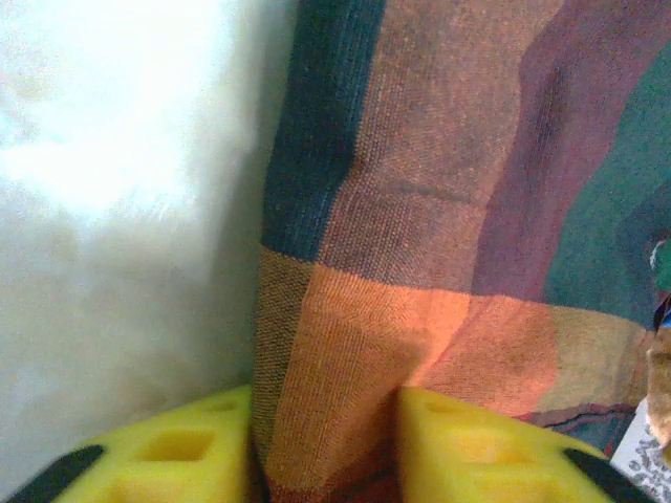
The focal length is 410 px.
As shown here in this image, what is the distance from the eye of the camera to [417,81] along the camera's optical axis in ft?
0.227

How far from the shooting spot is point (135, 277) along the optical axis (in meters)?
0.073

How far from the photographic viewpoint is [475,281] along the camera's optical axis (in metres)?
0.098

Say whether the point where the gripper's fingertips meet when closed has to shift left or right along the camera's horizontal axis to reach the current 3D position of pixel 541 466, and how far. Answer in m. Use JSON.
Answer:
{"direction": "right", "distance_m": 0.030}

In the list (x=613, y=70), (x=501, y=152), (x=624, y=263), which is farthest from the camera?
(x=624, y=263)

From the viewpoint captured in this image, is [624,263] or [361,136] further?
[624,263]

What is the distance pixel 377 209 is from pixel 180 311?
0.044m

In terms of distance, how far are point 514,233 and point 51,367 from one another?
104 mm

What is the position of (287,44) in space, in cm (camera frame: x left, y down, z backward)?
(0.8, -4.0, -7.9)

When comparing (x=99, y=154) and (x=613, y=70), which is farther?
(x=613, y=70)

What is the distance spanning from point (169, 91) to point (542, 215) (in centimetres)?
9.9

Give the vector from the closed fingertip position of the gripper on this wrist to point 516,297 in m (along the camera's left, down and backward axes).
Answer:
(-0.052, -0.023, -0.021)

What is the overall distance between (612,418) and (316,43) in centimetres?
18.9

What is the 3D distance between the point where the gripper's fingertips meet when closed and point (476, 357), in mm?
44

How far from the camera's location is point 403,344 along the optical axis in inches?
3.00

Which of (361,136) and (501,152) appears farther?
(501,152)

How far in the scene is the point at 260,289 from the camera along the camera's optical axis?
0.071m

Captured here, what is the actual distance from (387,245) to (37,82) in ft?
0.186

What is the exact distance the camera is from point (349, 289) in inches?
2.68

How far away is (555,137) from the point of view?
10.8 centimetres

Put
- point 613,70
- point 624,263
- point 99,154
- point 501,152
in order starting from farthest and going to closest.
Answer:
point 624,263 > point 613,70 > point 501,152 > point 99,154

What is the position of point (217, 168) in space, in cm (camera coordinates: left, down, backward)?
(2.1, -1.6, -7.7)

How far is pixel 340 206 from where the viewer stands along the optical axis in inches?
2.60

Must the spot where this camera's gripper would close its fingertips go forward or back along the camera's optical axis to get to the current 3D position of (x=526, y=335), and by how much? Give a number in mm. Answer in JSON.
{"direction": "forward", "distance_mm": 28}

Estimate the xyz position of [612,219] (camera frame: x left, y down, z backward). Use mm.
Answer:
(-98, -12, -141)

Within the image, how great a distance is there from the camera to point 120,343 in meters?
0.075

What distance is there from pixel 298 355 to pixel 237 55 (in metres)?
0.054
